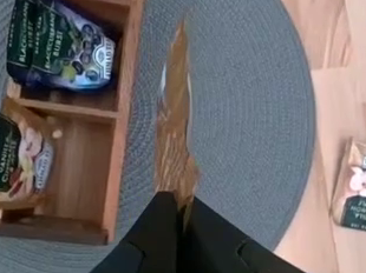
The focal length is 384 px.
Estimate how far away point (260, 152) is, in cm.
31.6
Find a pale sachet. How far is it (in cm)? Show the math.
Pixel: (14, 154)
Opposite edges: (7, 208), (29, 111)
Apparent size = sqrt((29 - 7)**2 + (208 - 111)**2) = 99 px
Physical size ~ 6.2 cm
Distance = focal length * physical size / apparent size = 384 * 6.2 / 99 = 24.0 cm
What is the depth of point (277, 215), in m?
0.314
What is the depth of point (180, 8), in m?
0.313
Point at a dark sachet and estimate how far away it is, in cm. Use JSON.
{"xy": [53, 39], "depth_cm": 24.4}
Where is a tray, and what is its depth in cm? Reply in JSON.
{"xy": [101, 107], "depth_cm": 26.5}
